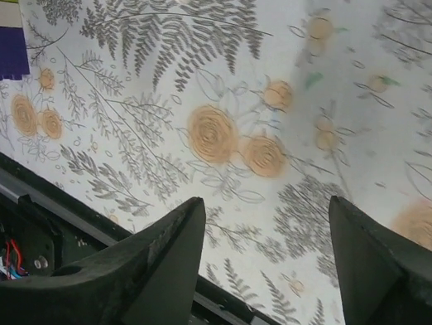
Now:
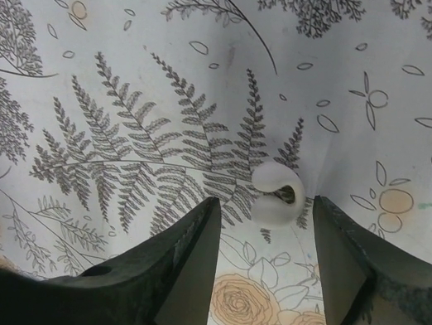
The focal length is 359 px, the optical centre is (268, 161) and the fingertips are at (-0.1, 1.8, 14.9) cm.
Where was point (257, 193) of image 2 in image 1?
[228, 32]
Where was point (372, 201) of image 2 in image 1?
[303, 30]
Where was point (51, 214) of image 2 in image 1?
[89, 66]
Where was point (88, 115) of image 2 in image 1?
out of view
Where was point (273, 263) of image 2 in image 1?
[235, 92]
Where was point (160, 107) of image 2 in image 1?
out of view
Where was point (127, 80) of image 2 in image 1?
out of view
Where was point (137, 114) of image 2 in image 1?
out of view
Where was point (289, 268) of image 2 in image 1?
[246, 96]
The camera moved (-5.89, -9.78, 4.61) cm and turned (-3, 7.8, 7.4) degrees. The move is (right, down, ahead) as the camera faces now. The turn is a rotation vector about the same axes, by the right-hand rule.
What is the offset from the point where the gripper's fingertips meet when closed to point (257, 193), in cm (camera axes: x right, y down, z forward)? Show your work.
Match in image 1: (228, 32)
Lens distortion: small
Without the rotation = (228, 32) rotated by (3, -7.8, -7.4) degrees = (158, 16)
Disparity in y = 16 − 193 = -177 px
Pixels from centre = 16 − 161 = -145 px
Depth = (focal length × move down − pixels from centre × move ahead) ÷ disparity = (359 × (-9.78) − (-145) × 4.61) ÷ (-177) = (-3511.02 − (-668.45)) ÷ (-177) = -2842.57 ÷ (-177) = 16.1 cm
Right of the camera = (x − centre x) × depth ÷ focal length = (257 − 268) × 16.1 ÷ 359 = -0.5 cm
Down from the camera = (y − centre y) × depth ÷ focal length = (193 − 161) × 16.1 ÷ 359 = 1.4 cm
From the fingertips = (right, down, depth) − fingertips = (-0.5, 1.4, 16.1) − (-0.1, 1.8, 14.9) = (-0.4, -0.4, 1.2) cm
Between the fingers? maybe
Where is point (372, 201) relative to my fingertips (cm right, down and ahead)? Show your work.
Match in image 1: (303, 30)
Lens distortion: small
Without the rotation = (303, 30) rotated by (3, -7.8, -7.4) degrees = (236, 8)
Disparity in y = 8 − 201 = -193 px
Pixels from centre = 8 − 161 = -153 px
Depth = (focal length × move down − pixels from centre × move ahead) ÷ disparity = (359 × (-9.78) − (-153) × 4.61) ÷ (-193) = (-3511.02 − (-705.33)) ÷ (-193) = -2805.69 ÷ (-193) = 14.5 cm
Right of the camera = (x − centre x) × depth ÷ focal length = (372 − 268) × 14.5 ÷ 359 = 4.2 cm
Down from the camera = (y − centre y) × depth ÷ focal length = (201 − 161) × 14.5 ÷ 359 = 1.6 cm
From the fingertips = (right, down, depth) − fingertips = (4.2, 1.6, 14.5) − (-0.1, 1.8, 14.9) = (4.3, -0.2, -0.4) cm
Between the fingers? maybe
